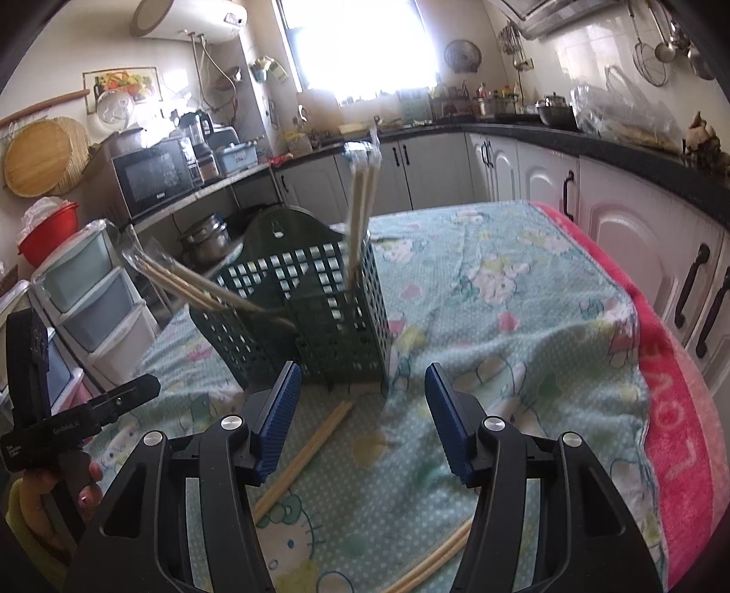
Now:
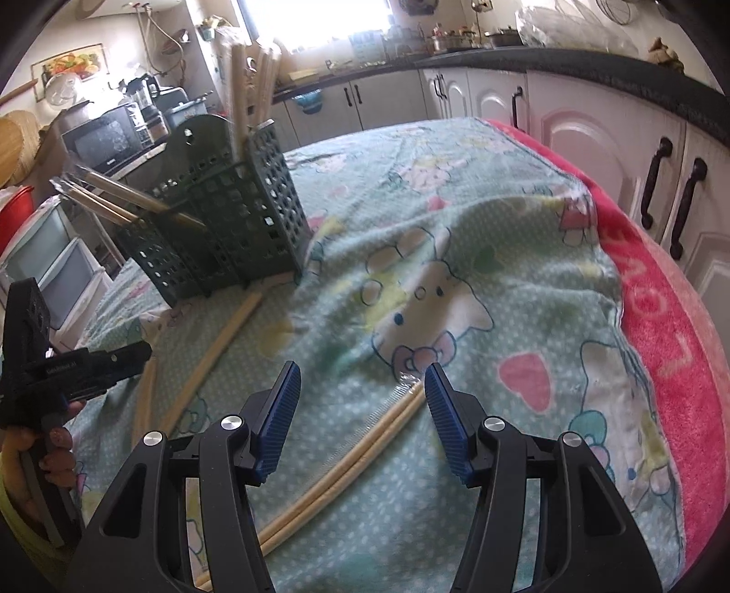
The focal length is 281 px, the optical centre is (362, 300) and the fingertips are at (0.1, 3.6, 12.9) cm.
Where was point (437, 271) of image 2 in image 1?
[513, 403]
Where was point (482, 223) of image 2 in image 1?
[550, 354]
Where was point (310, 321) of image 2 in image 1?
[402, 437]
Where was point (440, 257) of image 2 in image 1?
[517, 391]
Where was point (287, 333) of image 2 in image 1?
[381, 445]
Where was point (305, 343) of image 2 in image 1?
[403, 460]
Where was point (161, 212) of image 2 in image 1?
[253, 312]
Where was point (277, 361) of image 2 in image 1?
[373, 471]
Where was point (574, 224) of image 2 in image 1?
[620, 347]
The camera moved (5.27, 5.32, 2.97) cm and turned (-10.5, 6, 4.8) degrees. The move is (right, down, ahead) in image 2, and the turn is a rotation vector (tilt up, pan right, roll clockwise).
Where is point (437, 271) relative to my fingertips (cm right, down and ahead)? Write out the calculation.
Same point in image 1: (513, 403)
Lens distortion: too large to triangulate
Depth ≈ 17.4 cm
Right of the camera ≈ 4.8 cm
Down from the camera ≈ -1.8 cm
From the fingertips = (right, down, depth) − fingertips = (4.8, -1.8, 17.4) − (0.1, 3.6, 12.9) = (4.7, -5.4, 4.5) cm
Between the fingers? no
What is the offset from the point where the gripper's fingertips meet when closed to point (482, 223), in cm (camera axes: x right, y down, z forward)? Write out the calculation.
Same point in image 1: (550, 354)
Lens distortion: too large to triangulate
Depth ≈ 19.1 cm
Right of the camera ≈ 8.9 cm
Down from the camera ≈ -5.7 cm
From the fingertips = (right, down, depth) − fingertips = (8.9, -5.7, 19.1) − (0.1, 3.6, 12.9) = (8.8, -9.3, 6.2) cm
Between the fingers? no
